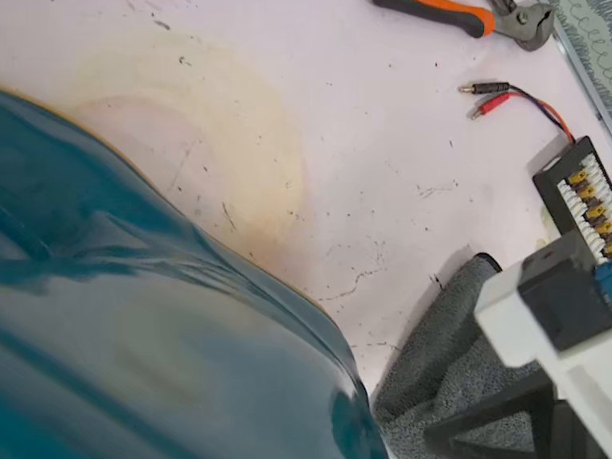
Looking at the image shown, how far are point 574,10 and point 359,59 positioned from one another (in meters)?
0.287

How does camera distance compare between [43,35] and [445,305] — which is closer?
[43,35]

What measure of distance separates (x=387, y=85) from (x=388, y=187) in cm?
7.3

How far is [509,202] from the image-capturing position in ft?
1.422

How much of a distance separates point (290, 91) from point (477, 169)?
0.160m

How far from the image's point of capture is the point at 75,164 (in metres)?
0.307

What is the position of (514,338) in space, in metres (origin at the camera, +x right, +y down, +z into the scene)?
(0.082, 0.040, 0.199)

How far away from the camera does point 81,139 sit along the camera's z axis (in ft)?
1.039

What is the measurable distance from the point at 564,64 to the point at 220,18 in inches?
12.38

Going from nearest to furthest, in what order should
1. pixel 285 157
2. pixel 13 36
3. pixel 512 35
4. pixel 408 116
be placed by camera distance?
pixel 13 36
pixel 285 157
pixel 408 116
pixel 512 35

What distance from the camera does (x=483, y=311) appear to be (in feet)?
0.679

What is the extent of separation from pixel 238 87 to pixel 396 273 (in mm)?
159

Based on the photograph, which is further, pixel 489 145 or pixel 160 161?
pixel 489 145

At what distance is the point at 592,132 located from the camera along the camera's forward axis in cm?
48.2

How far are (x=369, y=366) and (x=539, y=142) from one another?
0.798ft

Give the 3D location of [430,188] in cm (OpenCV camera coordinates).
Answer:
(9.7, -2.9, 40.6)

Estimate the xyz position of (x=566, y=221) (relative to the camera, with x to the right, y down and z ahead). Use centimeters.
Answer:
(22.5, -0.6, 44.1)

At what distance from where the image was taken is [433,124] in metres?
0.416

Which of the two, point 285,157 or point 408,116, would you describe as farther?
point 408,116

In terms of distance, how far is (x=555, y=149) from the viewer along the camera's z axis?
0.463 m

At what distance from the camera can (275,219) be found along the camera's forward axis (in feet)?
1.173

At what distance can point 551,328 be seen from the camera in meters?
0.189

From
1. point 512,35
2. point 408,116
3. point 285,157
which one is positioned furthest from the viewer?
point 512,35
